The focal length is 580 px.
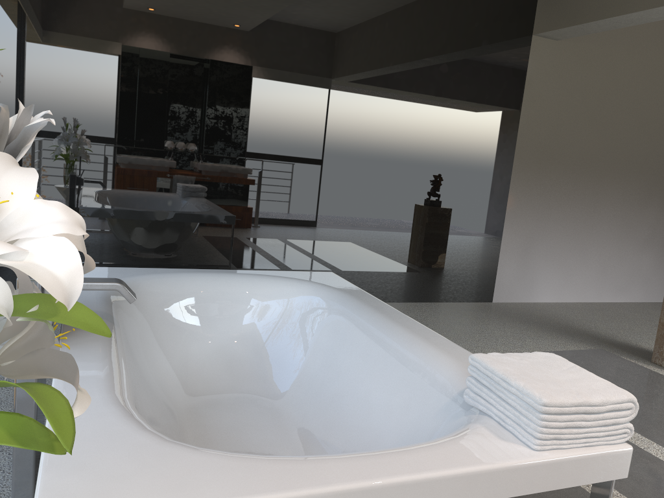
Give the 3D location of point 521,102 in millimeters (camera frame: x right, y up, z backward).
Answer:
(1607, 1200, -4890)

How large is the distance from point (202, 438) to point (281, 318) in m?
0.76

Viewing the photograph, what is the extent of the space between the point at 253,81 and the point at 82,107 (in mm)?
1124

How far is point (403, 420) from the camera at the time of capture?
6.37ft

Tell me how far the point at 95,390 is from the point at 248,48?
3.05 metres

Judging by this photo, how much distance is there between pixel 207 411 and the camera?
94.8 inches

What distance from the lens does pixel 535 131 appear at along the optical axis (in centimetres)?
500

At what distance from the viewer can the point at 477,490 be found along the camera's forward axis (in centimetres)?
124

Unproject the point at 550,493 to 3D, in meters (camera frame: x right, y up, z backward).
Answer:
(0.80, -0.92, -2.10)

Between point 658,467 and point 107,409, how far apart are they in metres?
2.23

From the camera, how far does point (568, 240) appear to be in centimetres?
537

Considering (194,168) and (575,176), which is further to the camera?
(575,176)

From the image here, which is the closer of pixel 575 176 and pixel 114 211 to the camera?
pixel 114 211

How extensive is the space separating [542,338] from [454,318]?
2.13ft

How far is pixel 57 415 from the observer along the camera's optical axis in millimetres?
630

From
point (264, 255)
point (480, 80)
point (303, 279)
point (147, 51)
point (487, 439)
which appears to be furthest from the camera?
point (480, 80)

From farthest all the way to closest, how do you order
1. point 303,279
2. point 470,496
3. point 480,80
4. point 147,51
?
point 480,80
point 147,51
point 303,279
point 470,496

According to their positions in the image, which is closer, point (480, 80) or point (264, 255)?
point (264, 255)

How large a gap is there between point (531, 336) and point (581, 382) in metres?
2.84

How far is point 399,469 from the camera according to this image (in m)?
1.20

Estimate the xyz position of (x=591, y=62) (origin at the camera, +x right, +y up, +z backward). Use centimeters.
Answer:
(230, 160, -510)

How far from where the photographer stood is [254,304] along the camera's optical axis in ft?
9.23

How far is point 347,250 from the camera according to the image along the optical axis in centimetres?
451
